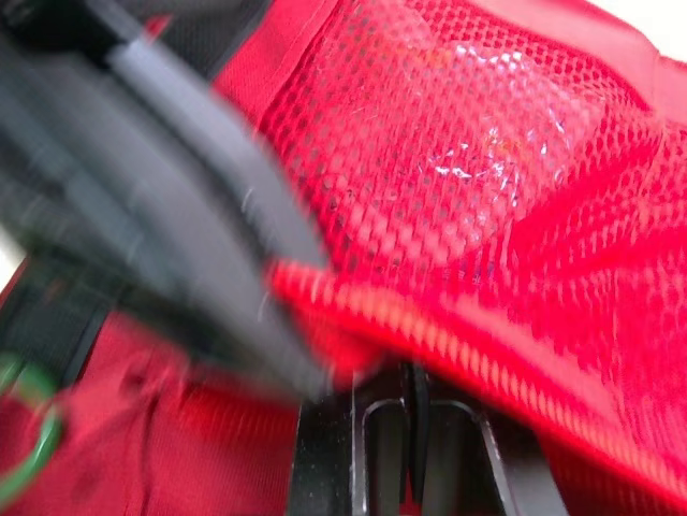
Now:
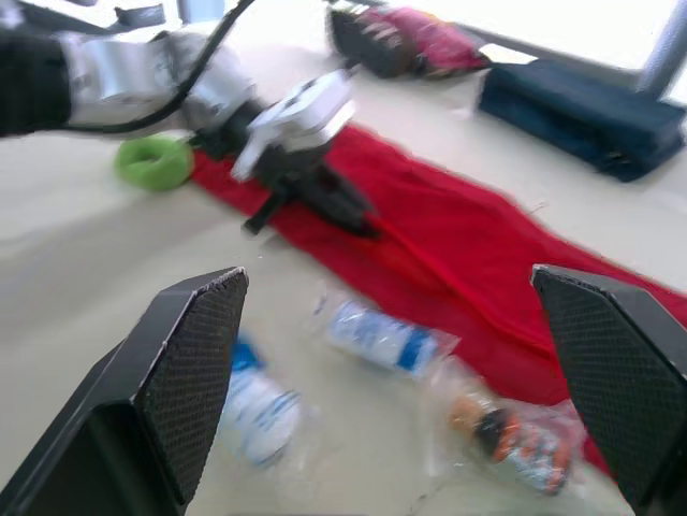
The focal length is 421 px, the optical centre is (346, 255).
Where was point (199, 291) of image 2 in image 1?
on the gripper
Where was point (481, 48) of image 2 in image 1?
out of view
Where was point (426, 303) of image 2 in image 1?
out of view
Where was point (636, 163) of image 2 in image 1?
out of view
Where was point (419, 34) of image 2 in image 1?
out of view
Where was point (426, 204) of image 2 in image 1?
out of view
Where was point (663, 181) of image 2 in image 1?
out of view
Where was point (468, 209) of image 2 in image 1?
out of view
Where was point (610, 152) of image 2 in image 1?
out of view
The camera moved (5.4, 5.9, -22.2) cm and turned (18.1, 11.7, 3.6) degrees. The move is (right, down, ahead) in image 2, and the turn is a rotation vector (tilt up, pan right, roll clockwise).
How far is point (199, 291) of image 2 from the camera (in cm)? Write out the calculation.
In image 1: it moves with the camera, so can't triangulate
Estimated depth ≈ 7.7 cm
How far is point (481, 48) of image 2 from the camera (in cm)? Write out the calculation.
In image 1: out of view, so can't triangulate
Estimated depth ≈ 64.1 cm
